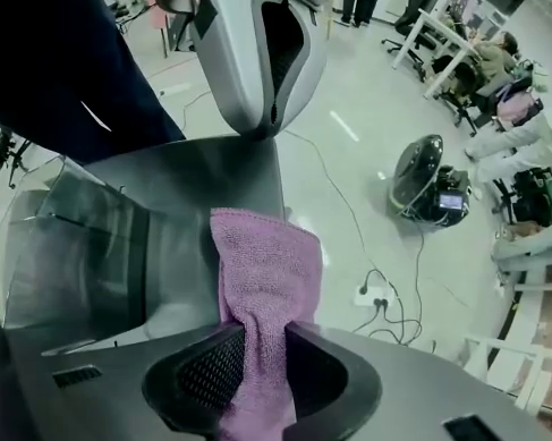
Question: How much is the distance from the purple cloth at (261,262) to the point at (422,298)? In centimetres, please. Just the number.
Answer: 113.4

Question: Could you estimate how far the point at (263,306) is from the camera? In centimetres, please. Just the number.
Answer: 9.1

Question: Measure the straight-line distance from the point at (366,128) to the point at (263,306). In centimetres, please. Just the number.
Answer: 130.7

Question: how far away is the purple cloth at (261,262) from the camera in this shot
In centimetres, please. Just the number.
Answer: 10.1

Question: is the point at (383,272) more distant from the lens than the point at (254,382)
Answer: Yep

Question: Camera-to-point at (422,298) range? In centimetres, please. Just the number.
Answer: 74.6

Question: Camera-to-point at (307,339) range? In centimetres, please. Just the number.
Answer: 7.1

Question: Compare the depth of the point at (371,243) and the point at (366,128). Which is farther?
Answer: point at (366,128)

